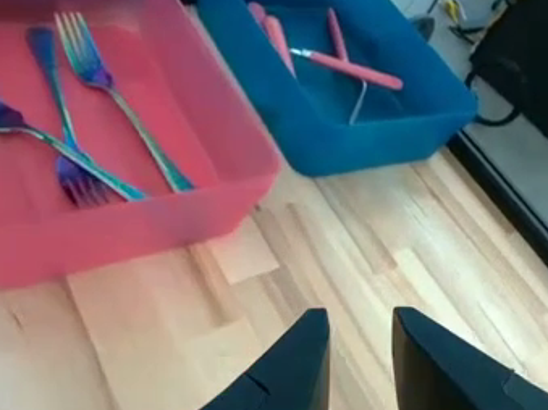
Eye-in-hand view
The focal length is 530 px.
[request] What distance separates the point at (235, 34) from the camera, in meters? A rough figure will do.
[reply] ~0.48 m.
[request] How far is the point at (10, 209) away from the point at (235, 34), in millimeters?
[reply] ~245 mm.
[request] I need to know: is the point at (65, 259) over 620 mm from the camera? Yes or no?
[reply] No.
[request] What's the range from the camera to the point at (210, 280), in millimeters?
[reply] ~348 mm.
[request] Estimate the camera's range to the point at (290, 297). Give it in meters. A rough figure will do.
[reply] ~0.36 m.
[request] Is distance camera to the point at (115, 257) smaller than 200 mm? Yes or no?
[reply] No.
